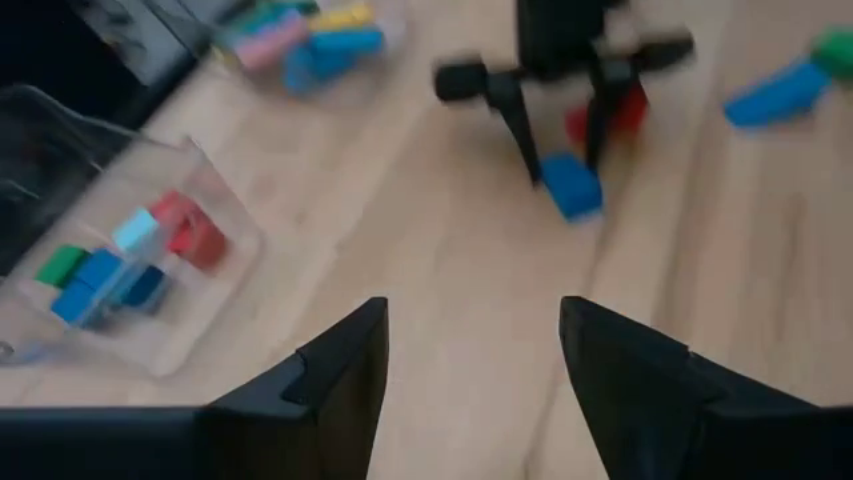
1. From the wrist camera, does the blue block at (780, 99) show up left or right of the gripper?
The blue block at (780, 99)? right.
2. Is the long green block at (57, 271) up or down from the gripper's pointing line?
It's down.
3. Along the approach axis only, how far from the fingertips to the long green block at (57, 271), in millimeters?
Still 242mm.
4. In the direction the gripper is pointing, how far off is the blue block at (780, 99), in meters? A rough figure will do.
0.27m forward.
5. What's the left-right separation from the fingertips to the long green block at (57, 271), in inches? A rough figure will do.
Best guess: 13in to the left.
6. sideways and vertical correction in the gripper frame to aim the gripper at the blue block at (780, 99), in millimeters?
Go 272mm to the right and 48mm up.
